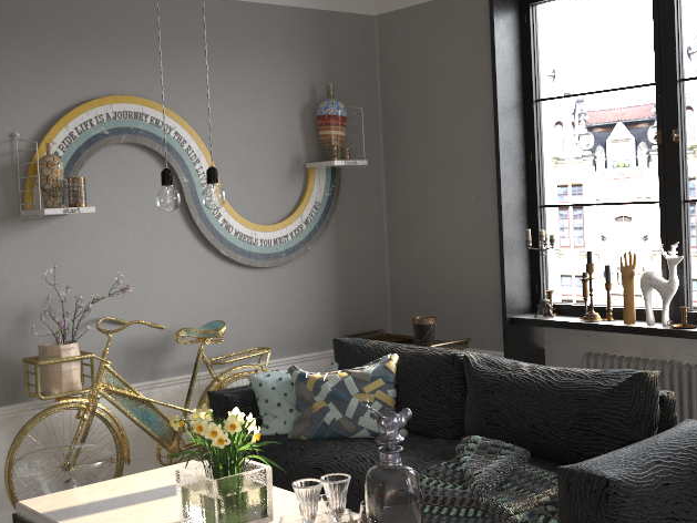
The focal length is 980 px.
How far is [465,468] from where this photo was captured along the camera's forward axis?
3.68 metres

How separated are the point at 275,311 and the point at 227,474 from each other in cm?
263

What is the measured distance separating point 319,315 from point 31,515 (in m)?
2.79

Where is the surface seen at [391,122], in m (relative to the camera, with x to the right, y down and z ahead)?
(0.27, -0.86, 6.05)

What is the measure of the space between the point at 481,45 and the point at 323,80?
0.97 m

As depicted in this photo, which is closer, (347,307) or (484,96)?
(484,96)

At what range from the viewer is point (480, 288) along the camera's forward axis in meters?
5.60

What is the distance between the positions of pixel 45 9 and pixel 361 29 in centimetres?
205

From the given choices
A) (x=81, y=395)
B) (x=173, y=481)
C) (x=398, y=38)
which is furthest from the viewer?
(x=398, y=38)

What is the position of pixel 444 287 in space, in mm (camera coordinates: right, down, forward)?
(568, 153, 5810)

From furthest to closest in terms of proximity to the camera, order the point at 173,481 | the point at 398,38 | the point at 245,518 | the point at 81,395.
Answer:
the point at 398,38 > the point at 81,395 > the point at 173,481 > the point at 245,518

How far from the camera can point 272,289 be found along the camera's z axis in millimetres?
5594

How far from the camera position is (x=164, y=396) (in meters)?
5.15

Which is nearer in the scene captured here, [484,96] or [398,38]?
[484,96]

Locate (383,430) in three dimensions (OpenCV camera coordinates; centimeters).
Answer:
(10, 46, 270)

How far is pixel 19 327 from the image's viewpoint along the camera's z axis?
463 centimetres

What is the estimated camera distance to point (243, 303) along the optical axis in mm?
5468

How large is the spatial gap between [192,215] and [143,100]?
0.66 meters

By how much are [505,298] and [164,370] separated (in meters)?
1.89

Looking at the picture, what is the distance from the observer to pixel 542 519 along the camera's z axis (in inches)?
128

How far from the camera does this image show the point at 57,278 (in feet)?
15.6

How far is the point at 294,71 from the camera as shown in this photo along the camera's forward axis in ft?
18.6

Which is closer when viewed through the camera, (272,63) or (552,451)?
(552,451)
